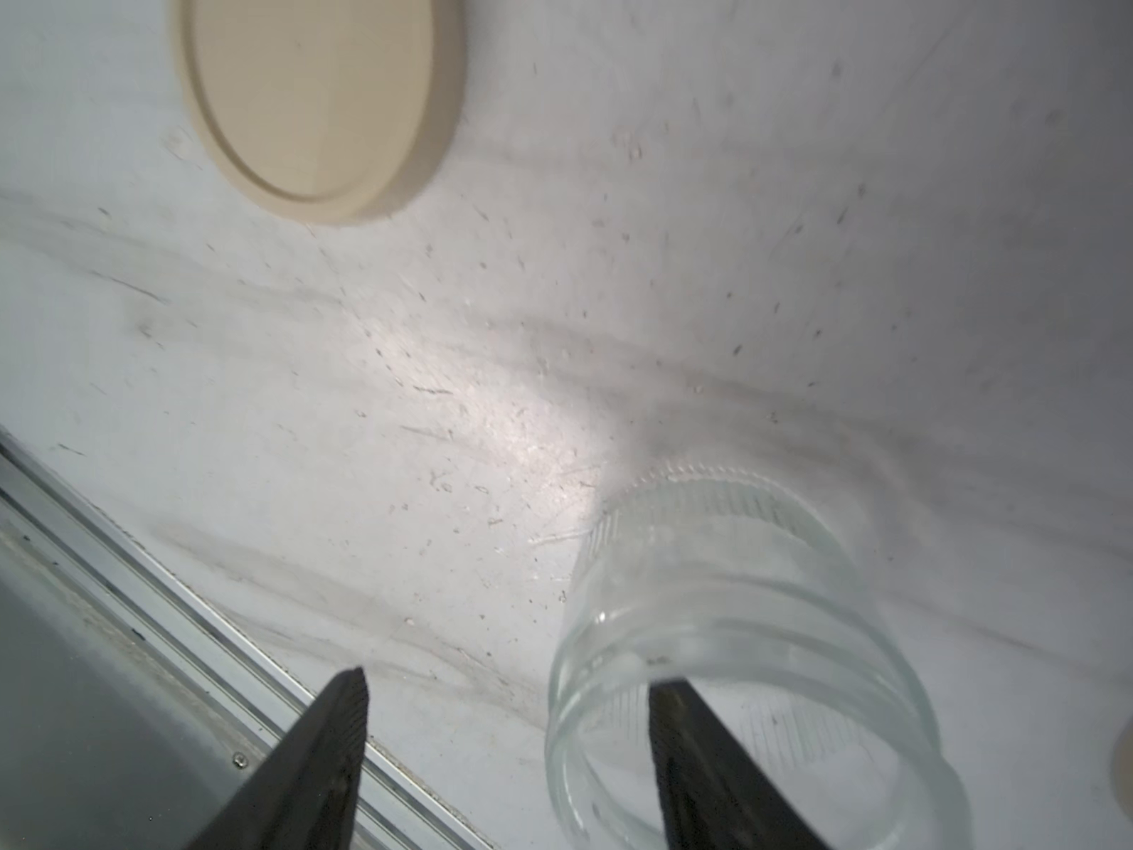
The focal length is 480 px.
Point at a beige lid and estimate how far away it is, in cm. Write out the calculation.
Position in the image: (324, 87)
Endpoints: (190, 111), (458, 111)
Size in pixels = 458 − 190 = 268 px
True size ≈ 7.5 cm
Depth = focal length × true size ÷ size in pixels = 480 × 7.5 ÷ 268 = 13.4 cm
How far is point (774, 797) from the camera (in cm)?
6.4
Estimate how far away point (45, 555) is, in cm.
26.8
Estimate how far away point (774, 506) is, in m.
0.14
